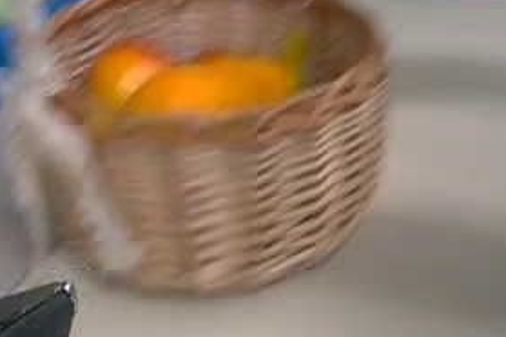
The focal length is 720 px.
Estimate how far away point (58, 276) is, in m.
0.41
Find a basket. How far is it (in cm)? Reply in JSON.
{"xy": [231, 202], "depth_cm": 33.7}
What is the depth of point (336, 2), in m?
0.43
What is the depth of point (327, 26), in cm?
43.4
